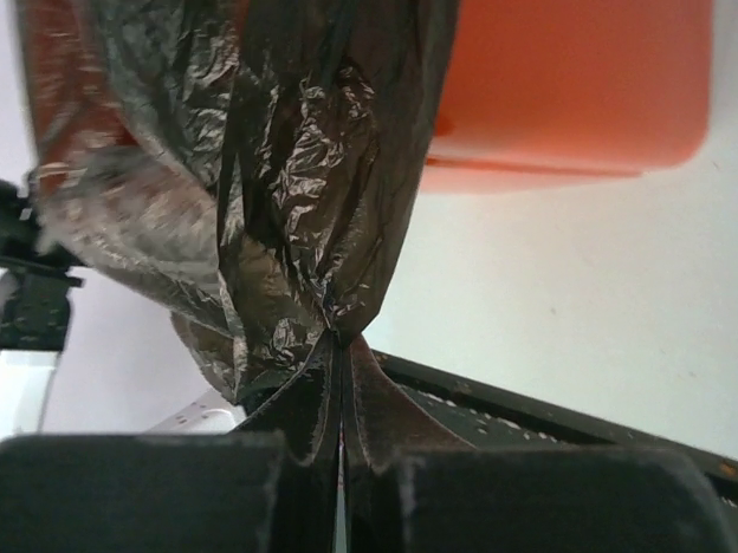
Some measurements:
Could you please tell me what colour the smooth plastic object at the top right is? It is a bright reddish-orange.
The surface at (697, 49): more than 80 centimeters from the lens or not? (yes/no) no
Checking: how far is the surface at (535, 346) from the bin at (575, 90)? 28.3 centimeters
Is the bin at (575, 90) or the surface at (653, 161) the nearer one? the bin at (575, 90)
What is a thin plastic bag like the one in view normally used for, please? Holding rubbish or carrying things.
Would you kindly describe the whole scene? A crinkled, dark, translucent plastic bag hangs down to the gripper at the bottom of the view, where it is gathered together. Behind it are a smooth plastic object and a pale, plain surface with a dark strip running across its lower part. Some blurry dark items can be seen at the left edge.
